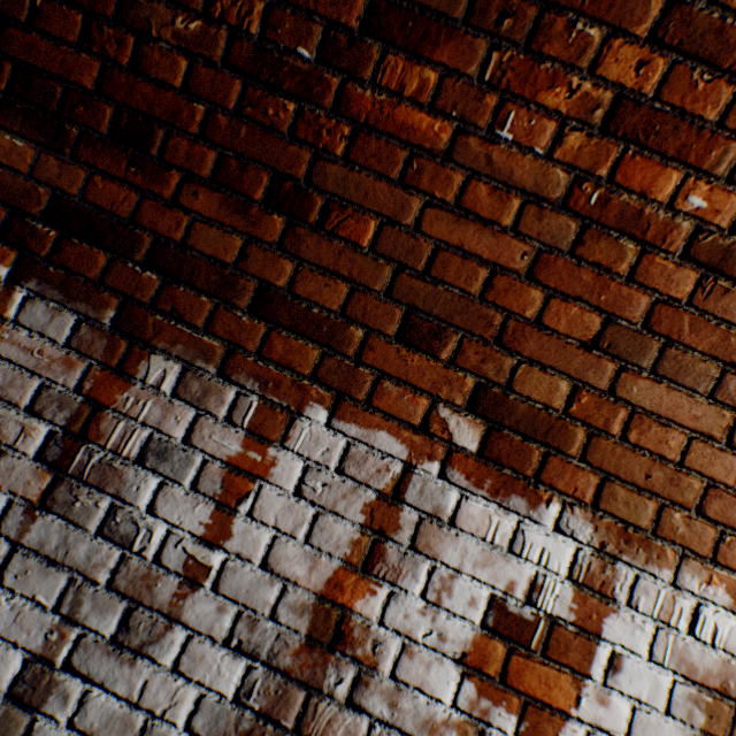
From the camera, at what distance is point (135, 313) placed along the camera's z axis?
0.98 m

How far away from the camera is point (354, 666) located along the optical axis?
0.86 m

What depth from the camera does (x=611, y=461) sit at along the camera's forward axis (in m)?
0.94

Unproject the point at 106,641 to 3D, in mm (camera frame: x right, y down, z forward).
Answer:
(-608, 635, 855)

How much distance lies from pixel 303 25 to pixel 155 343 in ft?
2.89

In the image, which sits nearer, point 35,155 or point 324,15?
point 324,15

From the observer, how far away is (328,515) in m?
0.92

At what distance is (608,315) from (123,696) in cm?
146

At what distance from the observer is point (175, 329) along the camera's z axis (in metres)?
0.97

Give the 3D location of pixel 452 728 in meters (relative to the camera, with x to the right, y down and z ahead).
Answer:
(0.20, 0.83, 0.85)

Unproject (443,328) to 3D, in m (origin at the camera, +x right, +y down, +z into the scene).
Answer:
(0.20, -0.10, 0.96)

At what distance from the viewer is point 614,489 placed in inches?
36.7

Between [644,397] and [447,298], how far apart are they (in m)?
0.56

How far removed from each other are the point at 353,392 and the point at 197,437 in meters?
0.41

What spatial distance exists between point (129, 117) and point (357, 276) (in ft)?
2.48

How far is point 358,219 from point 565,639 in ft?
3.82

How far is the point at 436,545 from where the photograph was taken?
35.9 inches

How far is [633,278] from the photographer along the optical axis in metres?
0.92

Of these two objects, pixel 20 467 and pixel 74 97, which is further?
pixel 74 97

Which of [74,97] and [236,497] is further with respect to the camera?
[74,97]

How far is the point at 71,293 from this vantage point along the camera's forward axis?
0.98m
